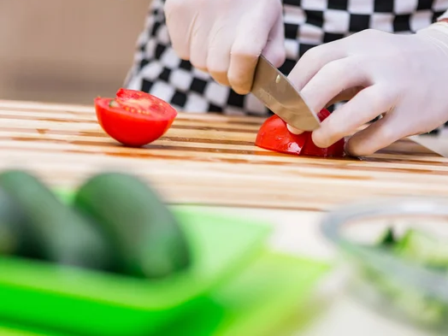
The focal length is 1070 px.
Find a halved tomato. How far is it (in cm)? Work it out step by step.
Location: (292, 141)
Endpoints: (257, 133), (343, 148)
Span in the image = √((343 - 257)² + (148 - 133)²) = 87 px
Physical span ≈ 7.6 cm
Depth = focal length · physical span / span in the image = 1070 · 7.6 / 87 = 93.5 cm
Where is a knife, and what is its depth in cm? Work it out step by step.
Location: (282, 97)
Endpoints: (256, 67), (312, 130)
Span in the image = √((312 - 256)² + (130 - 67)²) = 84 px
Physical span ≈ 7.3 cm
Depth = focal length · physical span / span in the image = 1070 · 7.3 / 84 = 93.0 cm
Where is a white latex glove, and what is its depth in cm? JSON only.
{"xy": [390, 84], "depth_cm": 92.8}
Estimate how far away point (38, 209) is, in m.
0.56
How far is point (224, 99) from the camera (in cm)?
121.2
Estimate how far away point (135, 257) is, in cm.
54.5
